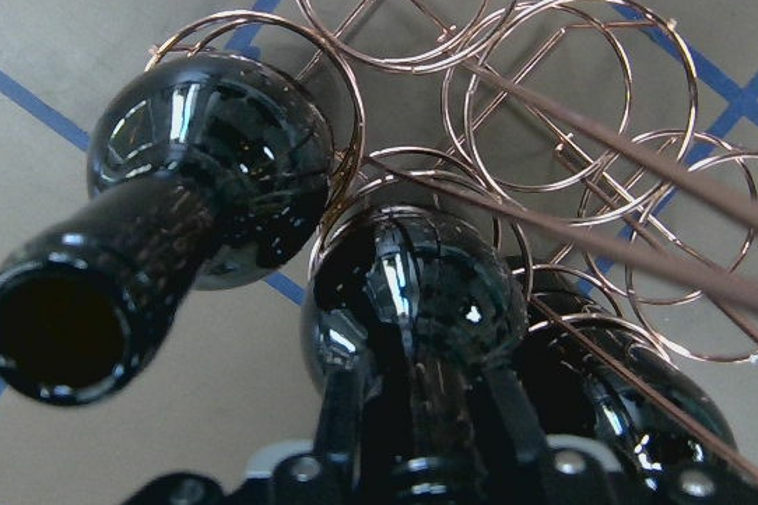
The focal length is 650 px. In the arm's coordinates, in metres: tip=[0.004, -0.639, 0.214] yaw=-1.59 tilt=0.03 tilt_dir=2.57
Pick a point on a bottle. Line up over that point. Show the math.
Bottle: at (210, 154)
Going straight down, the gripper lands at: (397, 223)
Offset right in the picture ≈ -0.057 m
Offset up in the picture ≈ 0.060 m
Picture right, in the arm's axes = (cos(yaw), sin(yaw)) = (cos(-1.59), sin(-1.59)) = (-0.019, -1.000)
Picture up, in the arm's axes = (-sin(yaw), cos(yaw)) = (1.000, -0.019)
Move = offset right * picture right + offset up * picture up = -0.057 * (-0.019, -1.000) + 0.060 * (1.000, -0.019) = (0.061, 0.056) m
Goal = tip + move = (0.004, -0.639) + (0.061, 0.056) = (0.065, -0.583) m
Distance to move = sqrt(0.061^2 + 0.056^2) = 0.083 m
Lined up to begin with (within 0.02 m)? 0.083 >= 0.02, so no
